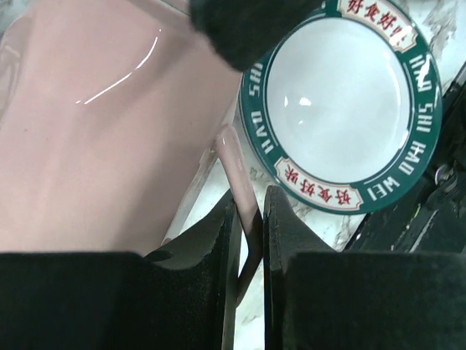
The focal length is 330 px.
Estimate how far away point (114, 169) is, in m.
0.094
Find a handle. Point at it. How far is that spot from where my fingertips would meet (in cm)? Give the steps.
Where the fingertips would meet: pixel (255, 194), depth: about 14.9 cm
Handle: pixel (228, 148), depth: about 11.2 cm
Ahead = object depth - fingertip depth = 11.2 - 14.9 = -3.7 cm
Right of the fingertips: about -0.7 cm
Down from the fingertips: about -2.0 cm
Straight-line distance = sqrt(ahead^2 + right^2 + down^2) = sqrt((-3.7)^2 + (-0.7)^2 + (-2.0)^2) = 4.3 cm
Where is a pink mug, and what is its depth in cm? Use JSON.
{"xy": [120, 97], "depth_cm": 8.7}
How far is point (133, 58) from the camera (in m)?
0.084
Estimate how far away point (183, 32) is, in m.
0.088
